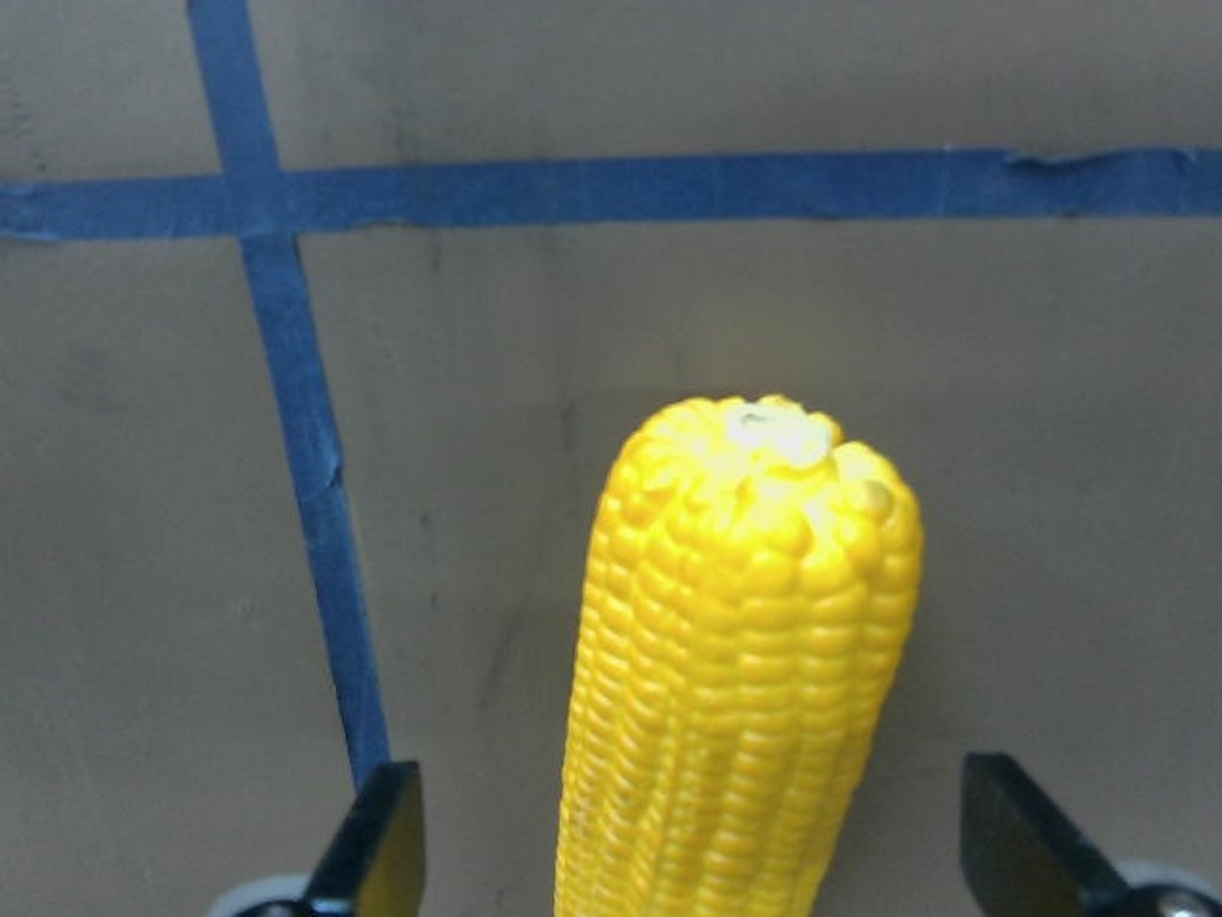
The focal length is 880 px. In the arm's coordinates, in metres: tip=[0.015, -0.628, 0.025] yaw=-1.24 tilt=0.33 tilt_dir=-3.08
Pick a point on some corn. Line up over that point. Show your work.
Corn: pixel (753, 564)
Going straight down, the gripper lands at: (684, 778)
Offset right in the image ≈ 0.008 m
Offset up in the image ≈ 0.057 m
Image right, in the arm's axes = (cos(yaw), sin(yaw)) = (cos(-1.24), sin(-1.24)) = (0.325, -0.946)
Image up, in the arm's axes = (-sin(yaw), cos(yaw)) = (0.946, 0.325)
Move = offset right × image right + offset up × image up = 0.008 × (0.325, -0.946) + 0.057 × (0.946, 0.325) = (0.057, 0.011) m
New position = tip + move = (0.015, -0.628) + (0.057, 0.011) = (0.072, -0.617) m
Distance to move = √(0.057² + 0.011²) = 0.058 m
Lined up to begin with (within 0.02 m)? 0.058 ≥ 0.02, so no
